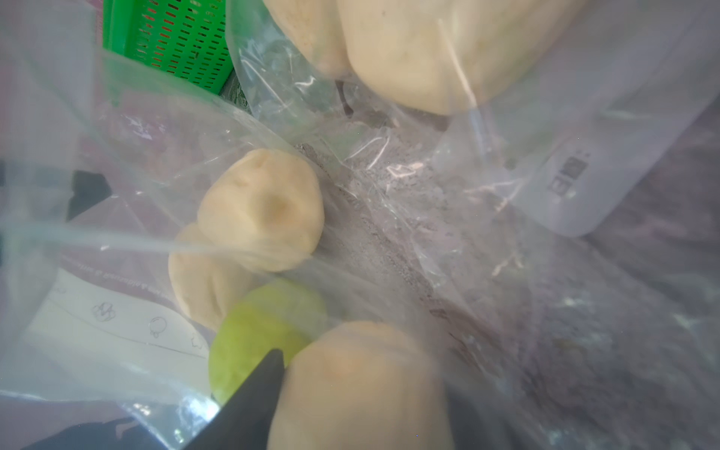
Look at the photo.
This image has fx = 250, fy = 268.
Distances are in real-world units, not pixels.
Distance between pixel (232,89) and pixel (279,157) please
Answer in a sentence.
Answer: In the real scene, pixel (232,89) and pixel (279,157) are separated by 0.206 meters, point to point.
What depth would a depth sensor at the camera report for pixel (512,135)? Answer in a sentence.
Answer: Pixel (512,135) sits 0.099 meters from the camera.
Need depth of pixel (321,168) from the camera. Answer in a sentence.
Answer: The camera is separated from pixel (321,168) by 0.179 meters.
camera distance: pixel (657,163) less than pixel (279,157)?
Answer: yes
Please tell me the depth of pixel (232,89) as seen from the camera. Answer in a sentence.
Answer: In camera coordinates, pixel (232,89) has a depth of 0.290 meters.
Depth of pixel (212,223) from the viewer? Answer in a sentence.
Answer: By my estimate, pixel (212,223) is 0.137 meters from the camera.
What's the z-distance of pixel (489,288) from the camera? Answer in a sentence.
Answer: Relative to the camera, pixel (489,288) sits at a depth of 0.106 meters.
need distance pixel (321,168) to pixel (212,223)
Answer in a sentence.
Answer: Pixel (212,223) lies at a distance from pixel (321,168) of about 0.076 meters.
